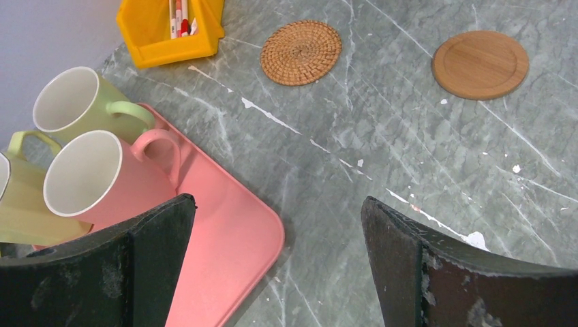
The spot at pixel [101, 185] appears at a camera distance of 0.305 m.
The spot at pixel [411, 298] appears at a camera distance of 0.088 m.
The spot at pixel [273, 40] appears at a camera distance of 0.402 m.
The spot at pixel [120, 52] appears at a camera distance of 0.484 m.
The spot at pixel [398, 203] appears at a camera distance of 0.284 m.
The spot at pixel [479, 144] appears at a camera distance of 0.287 m.
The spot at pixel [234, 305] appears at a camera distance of 0.280 m.
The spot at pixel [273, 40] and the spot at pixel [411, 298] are 0.382 m apart.
